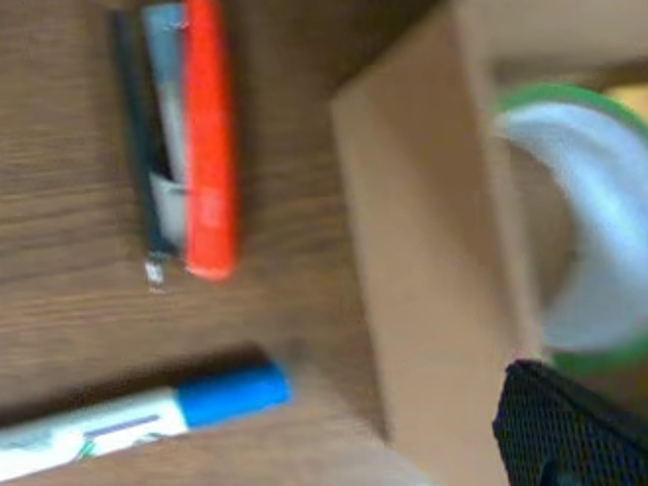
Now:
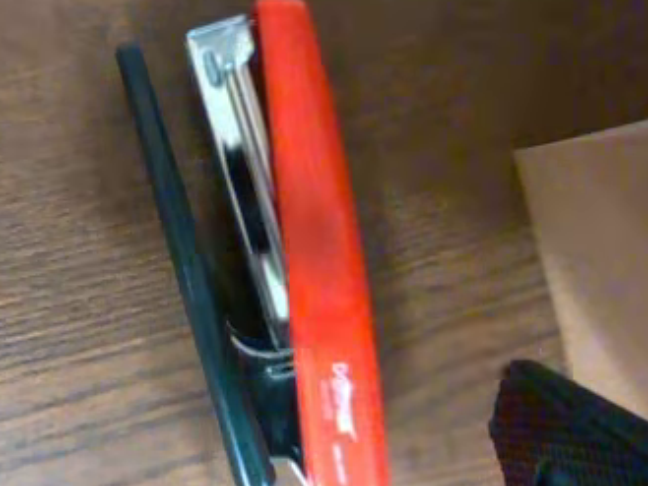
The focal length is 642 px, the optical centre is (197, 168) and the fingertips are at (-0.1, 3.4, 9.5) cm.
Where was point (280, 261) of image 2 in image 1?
[183, 137]
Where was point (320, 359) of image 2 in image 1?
[199, 190]
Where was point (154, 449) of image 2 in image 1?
[103, 249]
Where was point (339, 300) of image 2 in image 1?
[213, 161]
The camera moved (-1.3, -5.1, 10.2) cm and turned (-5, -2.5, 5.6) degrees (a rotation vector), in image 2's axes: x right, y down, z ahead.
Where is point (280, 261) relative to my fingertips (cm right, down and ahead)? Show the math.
Match in image 1: (183, 137)
Lens distortion: small
Corrected for the turn = (183, 137) rotated by (5, 2.5, -5.6) degrees = (205, 81)
Shift in y = 81 - 261 = -180 px
Pixels from centre = 81 - 168 = -87 px
Depth = (focal length * move down - pixels from centre * move ahead) / shift = (642 * (-5.1) - (-87) * 10.2) / (-180) = (-3274.2 - (-887.4)) / (-180) = -2386.8 / (-180) = 13.3 cm
Right of the camera = (x - centre x) * depth / focal length = (280 - 197) * 13.3 / 642 = 1.7 cm
Down from the camera = (y - centre y) * depth / focal length = (261 - 168) * 13.3 / 642 = 1.9 cm
Offset = (right, down, depth) - fingertips = (1.7, 1.9, 13.3) - (-0.1, 3.4, 9.5) = (1.8, -1.5, 3.8) cm
Would the fingertips close on that exact spot? no
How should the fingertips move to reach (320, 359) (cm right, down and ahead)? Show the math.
Match in image 1: (199, 190)
Lens distortion: small
Corrected for the turn = (199, 190) rotated by (5, 2.5, -5.6) degrees = (226, 132)
Shift in y = 132 - 359 = -227 px
Pixels from centre = 132 - 168 = -36 px
Depth = (focal length * move down - pixels from centre * move ahead) / shift = (642 * (-5.1) - (-36) * 10.2) / (-227) = (-3274.2 - (-367.2)) / (-227) = -2907 / (-227) = 12.8 cm
Right of the camera = (x - centre x) * depth / focal length = (320 - 197) * 12.8 / 642 = 2.5 cm
Down from the camera = (y - centre y) * depth / focal length = (359 - 168) * 12.8 / 642 = 3.8 cm
Offset = (right, down, depth) - fingertips = (2.5, 3.8, 12.8) - (-0.1, 3.4, 9.5) = (2.6, 0.4, 3.3) cm
Would the fingertips close on that exact spot? no
